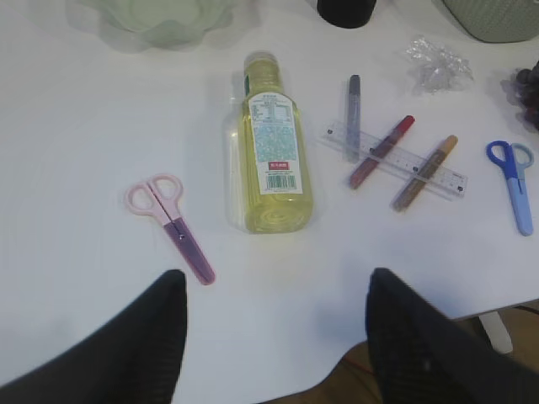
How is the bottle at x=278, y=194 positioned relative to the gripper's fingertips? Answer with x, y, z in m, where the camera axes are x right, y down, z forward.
(0.005, -0.027, 0.232)
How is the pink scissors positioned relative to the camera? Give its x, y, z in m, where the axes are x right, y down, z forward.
(-0.102, 0.021, 0.398)
